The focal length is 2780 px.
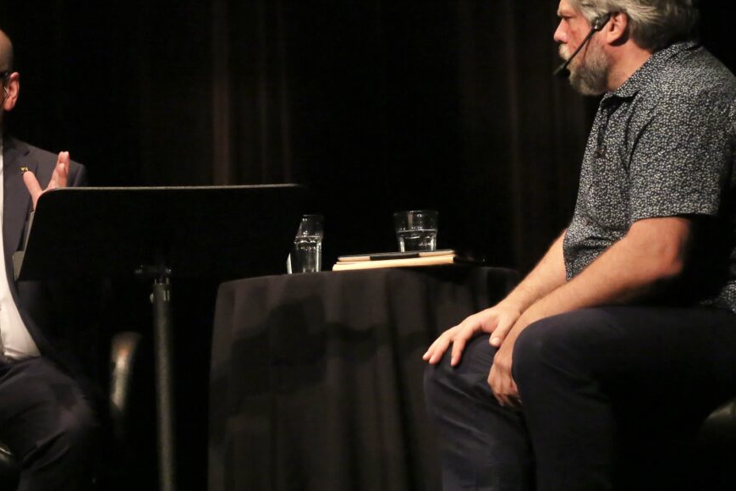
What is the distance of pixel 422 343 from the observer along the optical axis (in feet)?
19.7

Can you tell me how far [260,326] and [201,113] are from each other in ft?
7.47

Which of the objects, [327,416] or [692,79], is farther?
[327,416]

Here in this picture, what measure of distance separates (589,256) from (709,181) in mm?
541

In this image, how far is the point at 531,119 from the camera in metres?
8.27

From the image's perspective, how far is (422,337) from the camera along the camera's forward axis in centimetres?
600

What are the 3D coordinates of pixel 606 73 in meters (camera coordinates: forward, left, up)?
(5.47, -0.47, 0.34)

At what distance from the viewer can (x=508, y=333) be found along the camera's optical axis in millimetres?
5206

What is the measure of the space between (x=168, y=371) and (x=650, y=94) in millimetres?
1216

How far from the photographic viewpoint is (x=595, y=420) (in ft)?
15.7

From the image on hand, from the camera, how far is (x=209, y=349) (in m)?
8.23

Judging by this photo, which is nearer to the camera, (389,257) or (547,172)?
(389,257)

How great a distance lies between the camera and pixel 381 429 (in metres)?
5.98

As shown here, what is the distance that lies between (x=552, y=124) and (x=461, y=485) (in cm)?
308

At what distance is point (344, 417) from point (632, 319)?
1288mm

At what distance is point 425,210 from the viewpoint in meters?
7.45

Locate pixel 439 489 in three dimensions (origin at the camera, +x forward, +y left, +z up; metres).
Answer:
(5.94, -0.15, -0.52)

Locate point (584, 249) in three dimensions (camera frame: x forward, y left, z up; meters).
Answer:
(5.39, -0.42, -0.01)

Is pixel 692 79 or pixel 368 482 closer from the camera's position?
pixel 692 79

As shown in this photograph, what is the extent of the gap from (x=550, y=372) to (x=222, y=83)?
12.2ft

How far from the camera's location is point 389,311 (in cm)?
603

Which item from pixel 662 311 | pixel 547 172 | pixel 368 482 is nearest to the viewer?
pixel 662 311

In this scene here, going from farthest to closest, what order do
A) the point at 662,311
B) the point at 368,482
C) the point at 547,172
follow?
the point at 547,172 > the point at 368,482 > the point at 662,311
